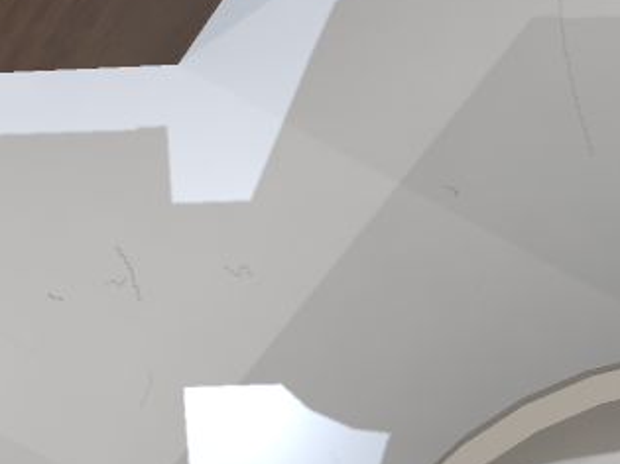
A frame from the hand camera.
What distance separates point x=54, y=329 from the camera? In cm, please. Round it. Looks like 15 cm.
Point x=115, y=347: less than 6 cm from camera? no
Can you tell how far point x=288, y=350 is from the camera? In cm, please. Round it. Close to 15 cm.
What's the range from the camera to point x=473, y=38? In cm, please. Round it. It's about 14 cm away.
